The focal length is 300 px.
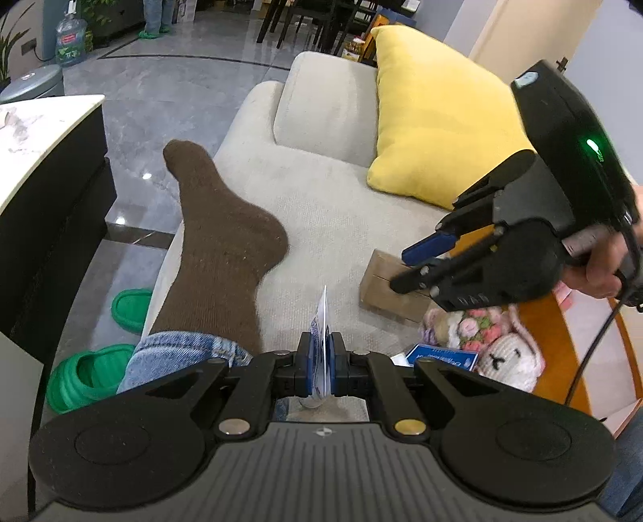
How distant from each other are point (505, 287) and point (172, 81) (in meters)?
1.841

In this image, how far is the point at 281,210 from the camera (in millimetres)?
360

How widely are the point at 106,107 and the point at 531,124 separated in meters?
1.648

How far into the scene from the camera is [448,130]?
397 mm

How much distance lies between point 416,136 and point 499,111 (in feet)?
0.730

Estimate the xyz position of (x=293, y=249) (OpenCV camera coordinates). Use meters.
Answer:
(-0.036, -0.020, 0.329)

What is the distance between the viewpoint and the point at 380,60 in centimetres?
45.2

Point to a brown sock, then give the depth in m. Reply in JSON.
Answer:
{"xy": [225, 245], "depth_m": 0.267}

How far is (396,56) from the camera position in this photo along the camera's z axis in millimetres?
418

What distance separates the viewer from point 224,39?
6.474 feet

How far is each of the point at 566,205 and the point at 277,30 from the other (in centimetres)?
335.3

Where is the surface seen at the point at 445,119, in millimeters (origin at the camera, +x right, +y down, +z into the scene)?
(186, -231, 398)

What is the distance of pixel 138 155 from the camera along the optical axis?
88.4 cm

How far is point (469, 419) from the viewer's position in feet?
0.192

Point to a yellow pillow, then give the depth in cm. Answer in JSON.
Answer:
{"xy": [442, 133], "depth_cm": 39.5}

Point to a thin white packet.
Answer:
(322, 333)

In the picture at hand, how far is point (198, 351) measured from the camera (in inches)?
6.69

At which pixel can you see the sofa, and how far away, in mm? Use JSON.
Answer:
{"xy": [322, 209], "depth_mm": 375}

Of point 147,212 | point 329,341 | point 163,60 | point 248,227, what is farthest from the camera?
point 163,60

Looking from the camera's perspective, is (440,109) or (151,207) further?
(151,207)
